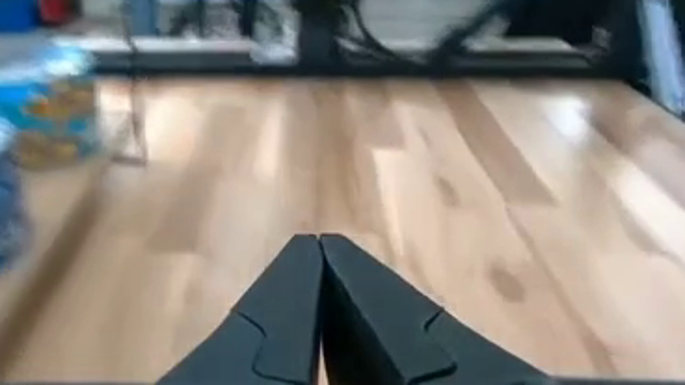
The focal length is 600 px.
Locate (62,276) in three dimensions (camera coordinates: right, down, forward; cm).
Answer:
(-18.0, 5.4, 37.1)

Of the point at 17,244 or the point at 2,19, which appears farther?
the point at 2,19

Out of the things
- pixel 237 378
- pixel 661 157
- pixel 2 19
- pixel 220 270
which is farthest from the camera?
pixel 2 19

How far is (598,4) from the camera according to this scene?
77.5 cm

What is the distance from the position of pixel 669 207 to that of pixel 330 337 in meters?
0.46

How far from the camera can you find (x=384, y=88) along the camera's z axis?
28.13 inches

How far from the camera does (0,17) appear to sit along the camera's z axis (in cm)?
384.2

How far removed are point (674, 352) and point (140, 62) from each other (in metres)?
0.64

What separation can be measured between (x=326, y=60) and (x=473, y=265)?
0.41 m

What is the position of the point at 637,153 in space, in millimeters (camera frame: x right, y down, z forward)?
(260, -36, 571)

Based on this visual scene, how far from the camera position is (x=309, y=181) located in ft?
1.64

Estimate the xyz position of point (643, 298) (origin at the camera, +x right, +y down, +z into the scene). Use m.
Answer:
(0.175, 0.062, 0.382)

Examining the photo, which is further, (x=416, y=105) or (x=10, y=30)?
(x=10, y=30)

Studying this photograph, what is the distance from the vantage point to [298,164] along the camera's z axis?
0.53m

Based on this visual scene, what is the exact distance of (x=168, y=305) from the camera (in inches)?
13.85

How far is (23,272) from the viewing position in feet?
0.99

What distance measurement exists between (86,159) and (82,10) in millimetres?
4151

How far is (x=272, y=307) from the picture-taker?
0.07 metres

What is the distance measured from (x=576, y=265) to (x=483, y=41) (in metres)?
0.47

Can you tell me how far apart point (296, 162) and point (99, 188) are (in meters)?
0.17

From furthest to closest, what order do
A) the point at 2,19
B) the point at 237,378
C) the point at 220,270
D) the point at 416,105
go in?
the point at 2,19 → the point at 416,105 → the point at 220,270 → the point at 237,378

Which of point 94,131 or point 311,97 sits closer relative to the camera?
point 94,131

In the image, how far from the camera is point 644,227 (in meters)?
0.46
